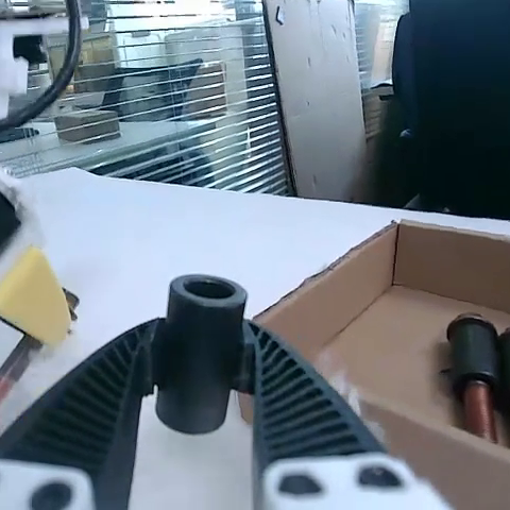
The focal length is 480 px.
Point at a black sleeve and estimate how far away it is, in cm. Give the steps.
Pixel: (204, 366)
Edges: (204, 274), (204, 434)
Span in pixels = 434 - 274 = 160 px
Physical span ≈ 3.9 cm
Distance = focal length * physical span / span in pixels = 480 * 3.9 / 160 = 11.7 cm
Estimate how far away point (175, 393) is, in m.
0.116
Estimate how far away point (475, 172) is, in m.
0.621
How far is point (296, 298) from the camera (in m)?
0.224
